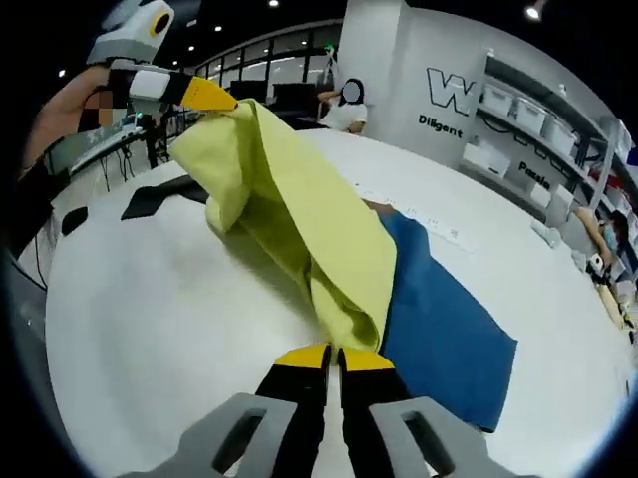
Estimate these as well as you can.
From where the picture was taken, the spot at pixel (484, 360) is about 14.2 cm away.
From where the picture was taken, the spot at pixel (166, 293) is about 15.7 cm away.
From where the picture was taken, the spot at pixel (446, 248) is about 27.8 cm away.
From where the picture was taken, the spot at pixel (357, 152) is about 61.2 cm away.
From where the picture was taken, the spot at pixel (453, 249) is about 28.0 cm away.
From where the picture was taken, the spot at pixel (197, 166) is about 15.5 cm away.
